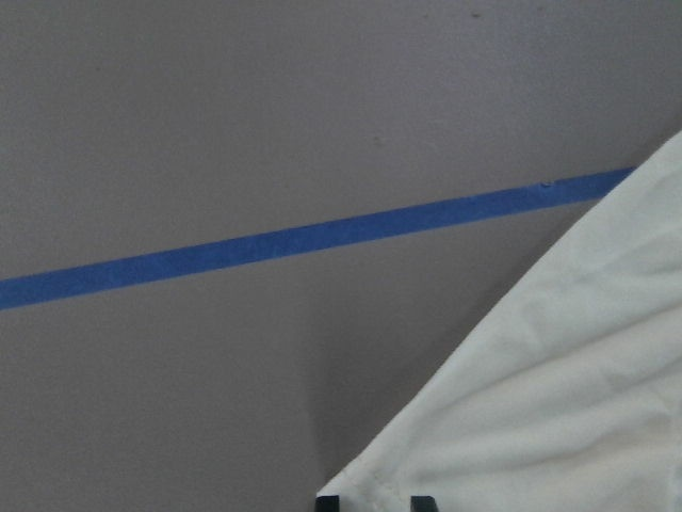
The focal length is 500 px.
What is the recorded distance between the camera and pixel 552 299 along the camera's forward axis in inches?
7.05

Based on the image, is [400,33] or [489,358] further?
[400,33]

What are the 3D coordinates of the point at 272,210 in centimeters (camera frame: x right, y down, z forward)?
(-2.5, -1.8, 18.2)

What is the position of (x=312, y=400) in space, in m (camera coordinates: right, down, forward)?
(-0.010, 0.048, 0.170)

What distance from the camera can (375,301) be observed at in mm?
178

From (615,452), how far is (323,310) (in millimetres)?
113

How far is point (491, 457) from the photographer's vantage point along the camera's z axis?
0.17 metres

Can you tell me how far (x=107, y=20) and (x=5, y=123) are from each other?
5.4 cm

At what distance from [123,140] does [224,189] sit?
0.04 m

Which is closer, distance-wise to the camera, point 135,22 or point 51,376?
point 51,376

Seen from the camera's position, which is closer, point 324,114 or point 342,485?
point 342,485

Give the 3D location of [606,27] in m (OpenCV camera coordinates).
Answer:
(0.113, -0.099, 0.211)

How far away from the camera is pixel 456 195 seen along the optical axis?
0.19 metres

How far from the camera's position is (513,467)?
0.552 ft

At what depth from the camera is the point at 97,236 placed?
0.572 feet

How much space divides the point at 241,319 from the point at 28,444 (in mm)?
78

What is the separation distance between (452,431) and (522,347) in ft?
0.13

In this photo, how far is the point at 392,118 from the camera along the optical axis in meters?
0.19

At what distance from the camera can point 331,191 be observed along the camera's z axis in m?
0.18

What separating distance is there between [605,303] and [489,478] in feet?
0.25

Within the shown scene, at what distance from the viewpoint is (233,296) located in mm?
174
